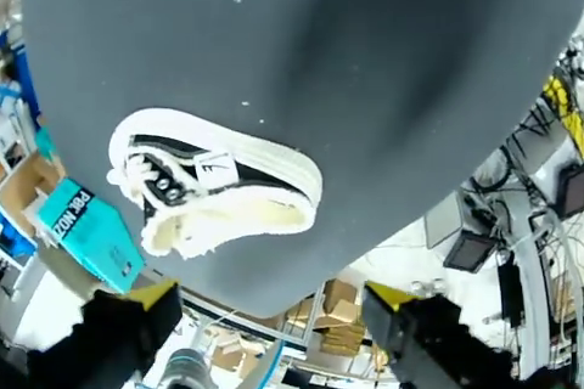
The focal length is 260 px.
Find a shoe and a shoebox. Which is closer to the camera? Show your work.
Shoe: at (215, 196), depth ≈ 20.6 cm
Shoebox: at (94, 235), depth ≈ 48.9 cm
Comparison: 20.6 < 48.9
Closer to the camera: shoe
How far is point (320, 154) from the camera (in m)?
0.234
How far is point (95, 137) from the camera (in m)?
0.357
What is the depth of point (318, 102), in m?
0.198
